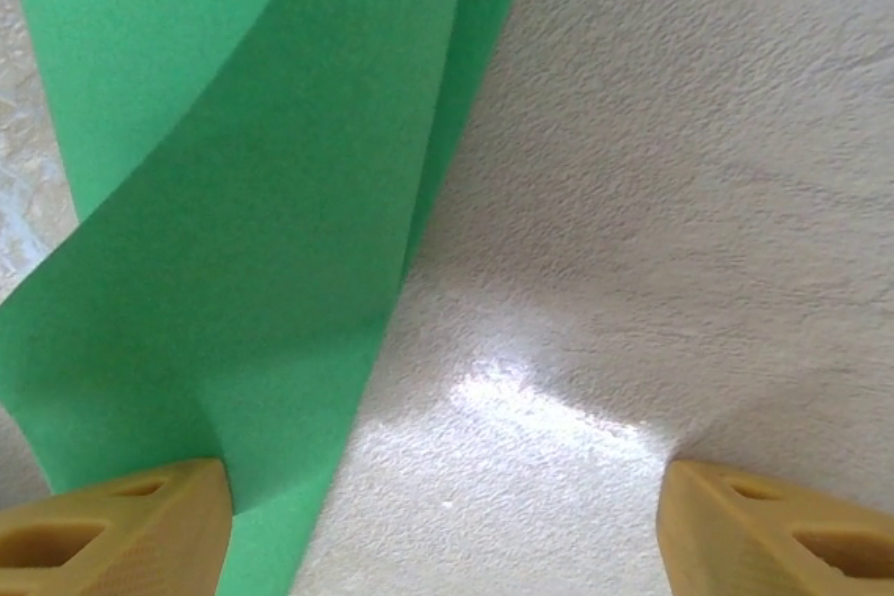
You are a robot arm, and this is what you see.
Do the fingers need to come up or go down in the wrist cam's view to aim at the green paper sheet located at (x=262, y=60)?
(A) up
(B) down
A
The gripper needs to line up with the green paper sheet; what side-to-side move does that take?
(A) 23 mm right
(B) 23 mm left
B
How far ahead along the tool axis is the green paper sheet from the TCP, in millimeters?
11 mm
